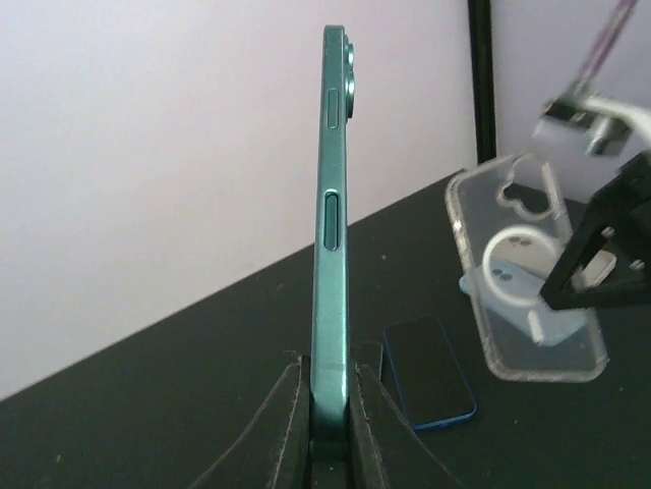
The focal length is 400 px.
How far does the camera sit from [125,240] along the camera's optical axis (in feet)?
1.97

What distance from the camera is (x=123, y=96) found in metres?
0.53

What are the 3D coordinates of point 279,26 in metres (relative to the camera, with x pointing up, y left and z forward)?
(0.325, 0.070, 0.586)

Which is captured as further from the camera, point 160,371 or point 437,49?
point 437,49

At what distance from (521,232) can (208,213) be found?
0.50 meters

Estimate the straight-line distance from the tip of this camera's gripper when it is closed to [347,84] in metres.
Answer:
0.09

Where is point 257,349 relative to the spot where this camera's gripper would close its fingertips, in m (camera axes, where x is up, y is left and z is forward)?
(-0.108, 0.095, 0.455)

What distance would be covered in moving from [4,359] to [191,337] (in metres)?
0.27

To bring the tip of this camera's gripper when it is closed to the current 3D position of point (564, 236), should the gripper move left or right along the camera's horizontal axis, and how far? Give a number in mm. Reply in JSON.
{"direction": "right", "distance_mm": 148}

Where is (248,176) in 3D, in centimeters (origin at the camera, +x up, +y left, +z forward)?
(11.5, 12.7, 65.2)

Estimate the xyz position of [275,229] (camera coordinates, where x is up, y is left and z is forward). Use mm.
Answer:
(31, 91, 710)

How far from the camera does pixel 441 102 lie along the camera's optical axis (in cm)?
77.1

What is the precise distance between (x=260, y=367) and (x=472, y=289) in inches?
12.62

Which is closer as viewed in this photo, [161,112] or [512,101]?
[161,112]

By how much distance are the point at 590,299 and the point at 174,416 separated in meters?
0.46

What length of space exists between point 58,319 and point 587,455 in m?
0.69

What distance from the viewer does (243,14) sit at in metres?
0.56

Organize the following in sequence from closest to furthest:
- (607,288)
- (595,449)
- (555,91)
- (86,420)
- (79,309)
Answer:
(607,288) < (595,449) < (86,420) < (79,309) < (555,91)

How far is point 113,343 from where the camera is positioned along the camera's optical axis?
2.121ft

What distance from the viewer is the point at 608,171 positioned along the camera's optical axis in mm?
659

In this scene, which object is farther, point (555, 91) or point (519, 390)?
point (555, 91)

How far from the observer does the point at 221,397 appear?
0.49 meters

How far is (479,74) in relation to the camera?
765 millimetres

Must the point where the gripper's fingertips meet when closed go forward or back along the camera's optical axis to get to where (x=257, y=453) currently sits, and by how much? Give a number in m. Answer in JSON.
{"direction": "back", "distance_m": 0.037}

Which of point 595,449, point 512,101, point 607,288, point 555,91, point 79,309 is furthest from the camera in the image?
point 512,101

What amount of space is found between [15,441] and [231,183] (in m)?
0.46

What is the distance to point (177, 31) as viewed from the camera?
0.53m
